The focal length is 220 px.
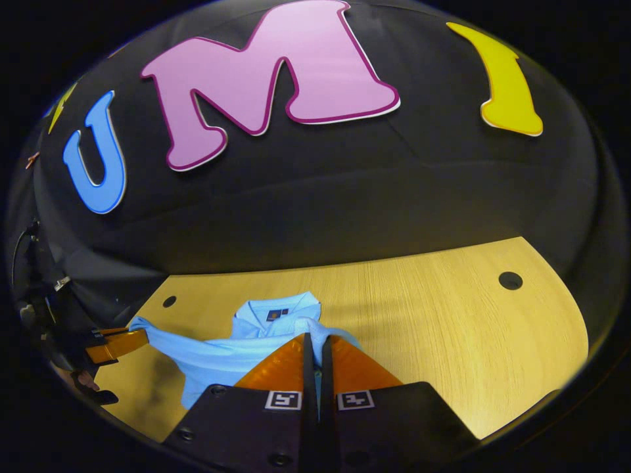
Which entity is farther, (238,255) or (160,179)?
(238,255)

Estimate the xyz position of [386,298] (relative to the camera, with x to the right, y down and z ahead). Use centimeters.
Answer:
(12.5, 12.3, 33.7)

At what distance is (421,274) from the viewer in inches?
14.31

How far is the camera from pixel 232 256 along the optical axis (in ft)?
1.51

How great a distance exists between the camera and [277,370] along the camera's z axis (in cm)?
8.4

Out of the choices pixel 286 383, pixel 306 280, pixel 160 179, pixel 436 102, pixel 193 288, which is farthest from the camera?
pixel 193 288

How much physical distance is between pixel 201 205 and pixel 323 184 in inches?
9.00

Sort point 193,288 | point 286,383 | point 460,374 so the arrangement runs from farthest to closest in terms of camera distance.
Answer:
point 193,288, point 460,374, point 286,383

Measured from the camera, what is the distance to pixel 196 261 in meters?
0.49

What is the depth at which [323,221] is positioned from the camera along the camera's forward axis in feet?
1.21

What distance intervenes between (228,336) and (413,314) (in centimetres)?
33.3

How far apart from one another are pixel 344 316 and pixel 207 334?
27.6 centimetres

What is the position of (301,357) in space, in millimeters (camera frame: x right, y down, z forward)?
(-8, 77, 99)

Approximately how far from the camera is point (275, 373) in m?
0.08

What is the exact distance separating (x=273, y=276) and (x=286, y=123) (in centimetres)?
36.9

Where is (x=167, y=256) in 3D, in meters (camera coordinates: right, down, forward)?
(-0.413, 0.060, 0.475)

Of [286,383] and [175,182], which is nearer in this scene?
[286,383]

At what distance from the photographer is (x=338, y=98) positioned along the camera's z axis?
0.22 m

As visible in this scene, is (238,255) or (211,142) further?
(238,255)

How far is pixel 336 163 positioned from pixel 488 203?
1.033ft

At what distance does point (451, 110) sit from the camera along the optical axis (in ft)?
0.69

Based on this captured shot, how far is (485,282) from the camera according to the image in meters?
0.29

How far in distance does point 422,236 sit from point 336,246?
0.18 m
